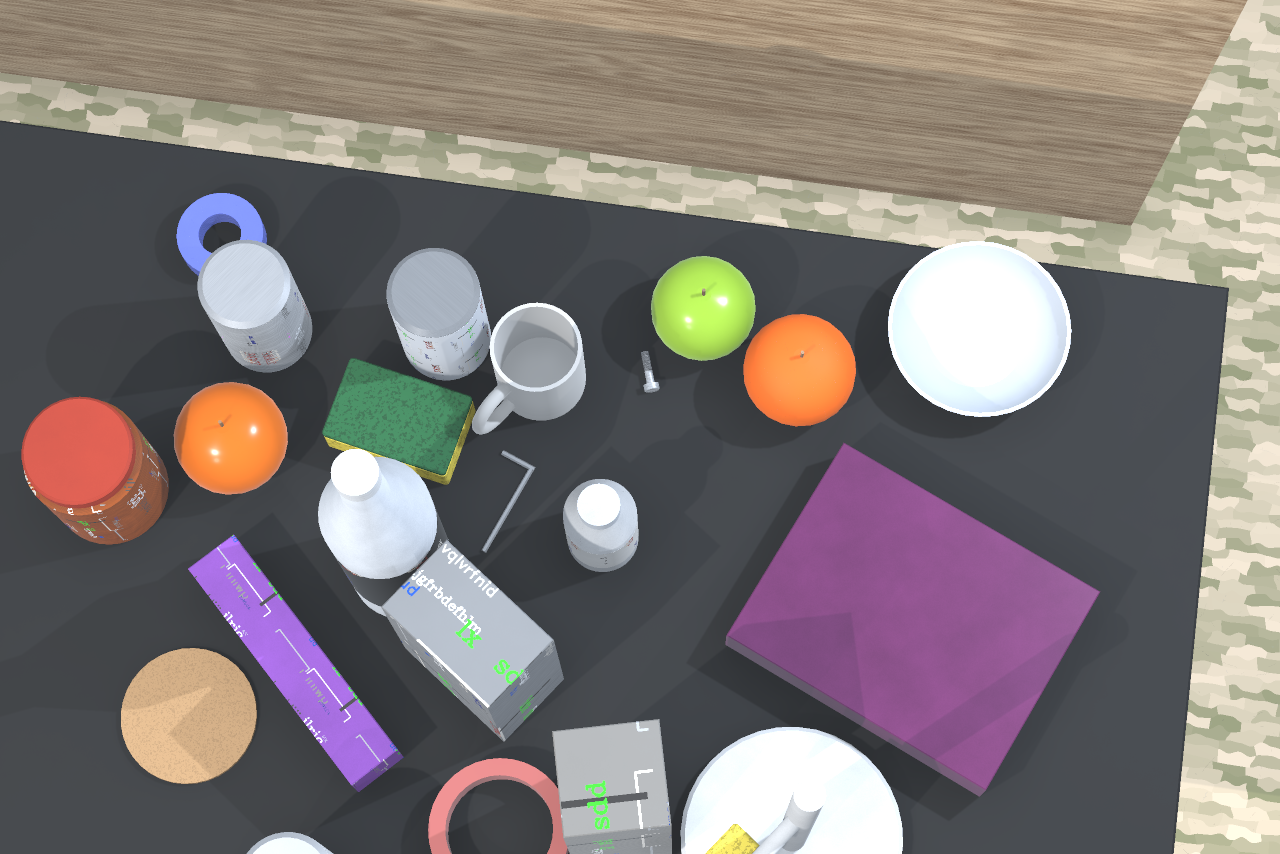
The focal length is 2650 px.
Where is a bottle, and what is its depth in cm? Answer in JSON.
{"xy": [601, 525], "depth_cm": 183.5}
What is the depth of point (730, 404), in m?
1.967
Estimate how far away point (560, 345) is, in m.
1.976
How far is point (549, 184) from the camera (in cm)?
272.6
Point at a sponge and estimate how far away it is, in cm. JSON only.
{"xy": [399, 419], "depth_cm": 193.0}
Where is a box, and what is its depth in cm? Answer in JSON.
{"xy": [296, 663], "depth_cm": 187.9}
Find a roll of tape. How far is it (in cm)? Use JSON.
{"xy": [210, 216], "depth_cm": 198.9}
